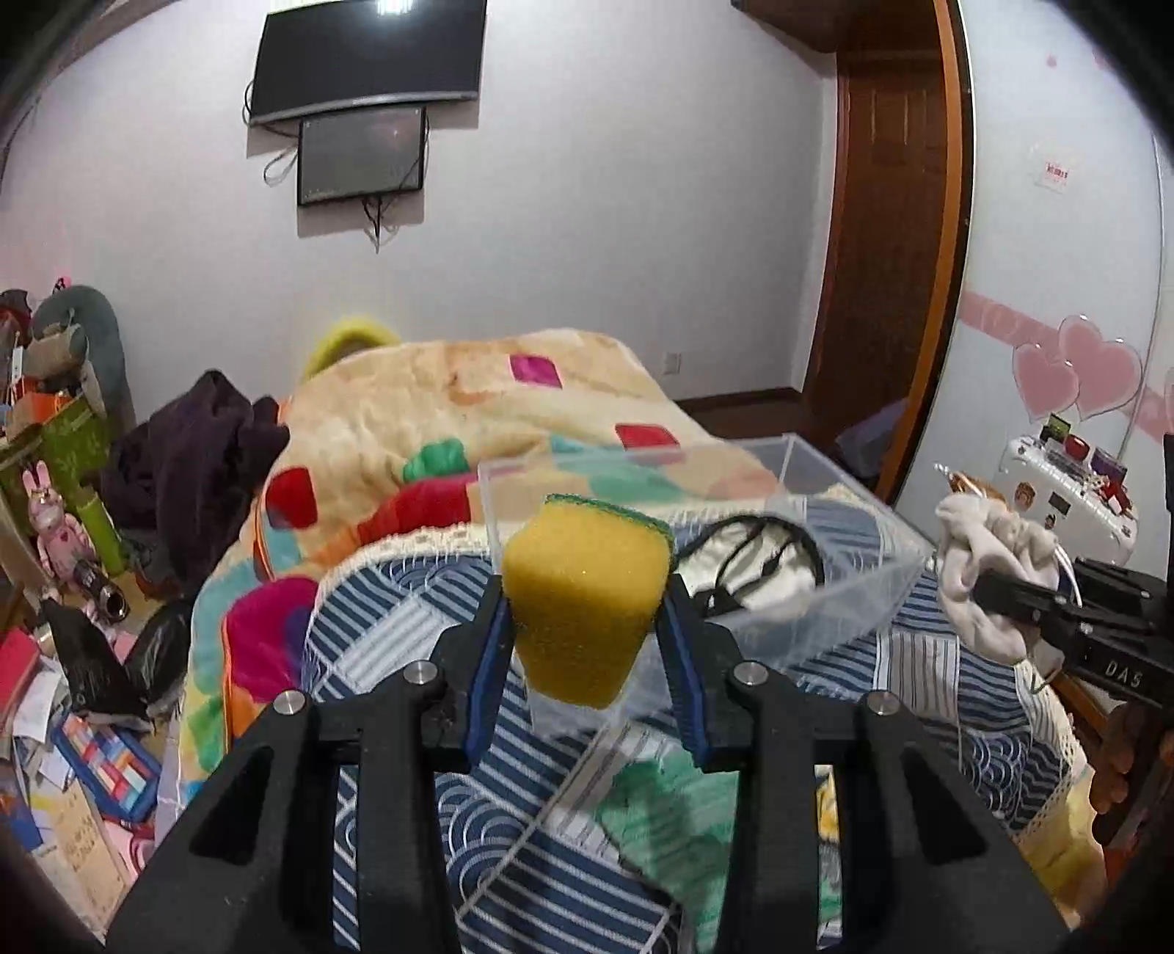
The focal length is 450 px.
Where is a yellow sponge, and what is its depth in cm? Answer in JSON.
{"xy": [582, 595], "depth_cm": 9.8}
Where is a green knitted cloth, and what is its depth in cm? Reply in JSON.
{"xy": [676, 807], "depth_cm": 13.8}
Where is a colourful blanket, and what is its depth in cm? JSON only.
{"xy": [469, 410], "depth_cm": 64.7}
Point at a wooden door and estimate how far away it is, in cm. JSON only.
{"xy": [880, 243], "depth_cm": 153.9}
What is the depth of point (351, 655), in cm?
22.3
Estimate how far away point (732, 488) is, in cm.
36.2
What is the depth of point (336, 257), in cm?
112.1
